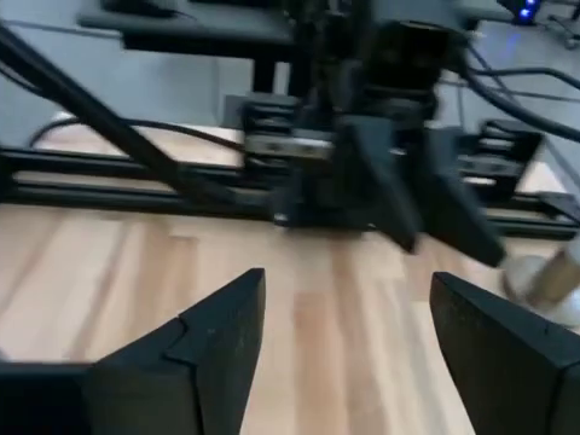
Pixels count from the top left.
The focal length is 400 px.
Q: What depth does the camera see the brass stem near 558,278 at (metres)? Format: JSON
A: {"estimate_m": 0.422}
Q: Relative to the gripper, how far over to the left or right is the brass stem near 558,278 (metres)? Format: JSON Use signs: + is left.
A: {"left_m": -0.254}
